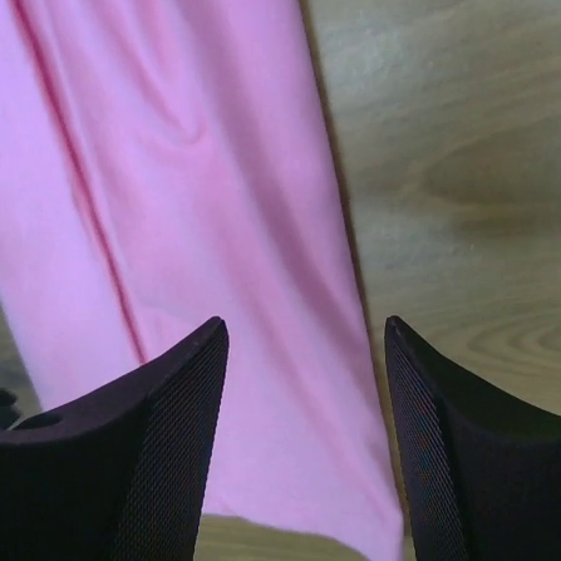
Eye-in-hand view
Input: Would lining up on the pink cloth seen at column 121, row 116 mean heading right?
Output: No.
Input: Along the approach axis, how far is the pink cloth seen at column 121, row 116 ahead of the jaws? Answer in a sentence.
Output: Ignoring sideways offset, the pink cloth seen at column 121, row 116 is ahead of the fingertips along the tool axis by 11.2 centimeters.
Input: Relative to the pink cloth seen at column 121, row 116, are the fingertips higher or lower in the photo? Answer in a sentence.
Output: In the photo, the fingertips appear lower than the pink cloth seen at column 121, row 116.
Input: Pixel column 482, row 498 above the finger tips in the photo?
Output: No.
